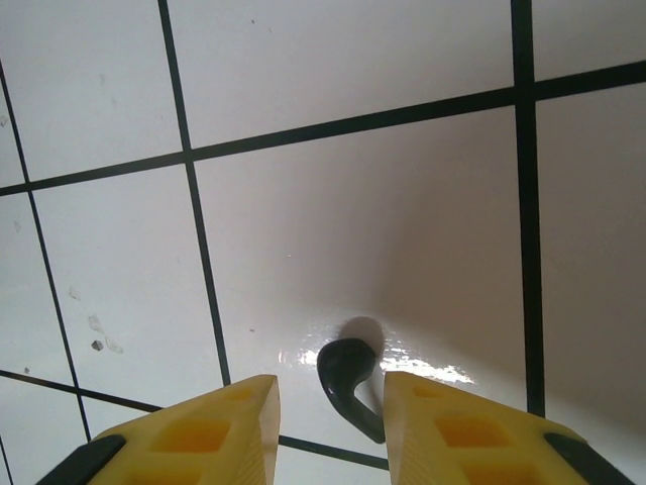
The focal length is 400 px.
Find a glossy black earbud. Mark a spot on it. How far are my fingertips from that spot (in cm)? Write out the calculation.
Where the fingertips would meet: pixel (331, 394), depth: about 9.3 cm
Glossy black earbud: pixel (346, 361), depth: about 11.1 cm
Forward = object depth - fingertip depth = 11.1 - 9.3 = 1.8 cm
Right of the fingertips: about 0.5 cm
Down from the fingertips: about -0.3 cm
Straight-line distance = sqrt(forward^2 + right^2 + down^2) = sqrt(1.8^2 + 0.5^2 + (-0.3)^2) = 1.9 cm
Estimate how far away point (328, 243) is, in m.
0.114
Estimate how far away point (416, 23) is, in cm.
9.2
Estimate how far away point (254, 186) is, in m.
0.122
